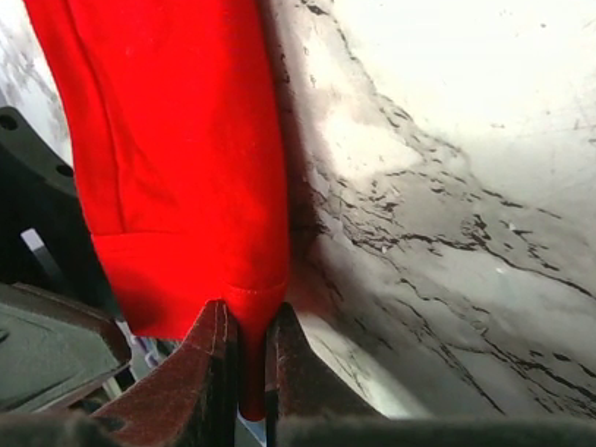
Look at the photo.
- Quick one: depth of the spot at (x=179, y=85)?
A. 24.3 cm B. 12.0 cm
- B.
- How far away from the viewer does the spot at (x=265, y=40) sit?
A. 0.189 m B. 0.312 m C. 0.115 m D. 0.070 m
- C.
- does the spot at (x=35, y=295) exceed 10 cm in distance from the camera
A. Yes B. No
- A.
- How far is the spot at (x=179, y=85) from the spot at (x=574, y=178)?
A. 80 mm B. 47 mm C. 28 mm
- A.
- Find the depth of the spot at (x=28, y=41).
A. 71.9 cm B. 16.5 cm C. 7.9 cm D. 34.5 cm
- D.
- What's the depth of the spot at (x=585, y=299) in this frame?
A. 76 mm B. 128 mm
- A.
